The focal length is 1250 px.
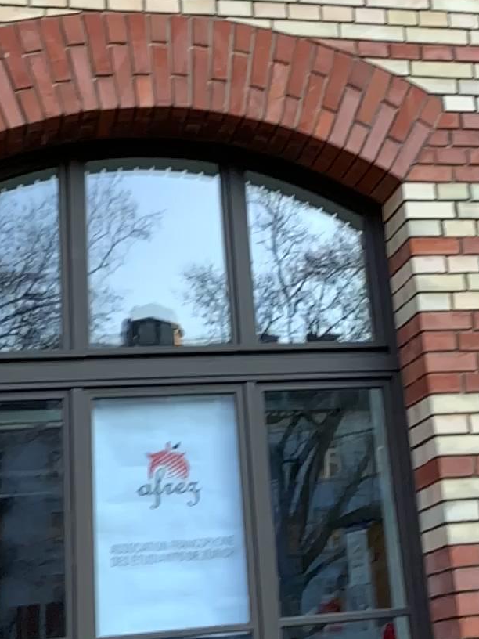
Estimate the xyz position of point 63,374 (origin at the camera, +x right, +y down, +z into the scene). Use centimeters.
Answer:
(-57, 18, 417)

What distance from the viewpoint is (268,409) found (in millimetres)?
4321

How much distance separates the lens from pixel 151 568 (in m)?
4.18

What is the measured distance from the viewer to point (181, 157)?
4.46 metres

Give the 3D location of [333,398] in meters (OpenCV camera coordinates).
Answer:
(0.33, 0.27, 4.38)

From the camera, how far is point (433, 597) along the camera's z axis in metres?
4.13

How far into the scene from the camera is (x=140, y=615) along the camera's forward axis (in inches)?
162

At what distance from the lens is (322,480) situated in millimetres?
4328

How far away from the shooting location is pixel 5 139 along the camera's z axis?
4162 millimetres

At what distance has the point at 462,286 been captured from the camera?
14.1 ft

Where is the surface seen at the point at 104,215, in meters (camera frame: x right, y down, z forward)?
(-0.47, -0.36, 4.40)

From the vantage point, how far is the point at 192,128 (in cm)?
434
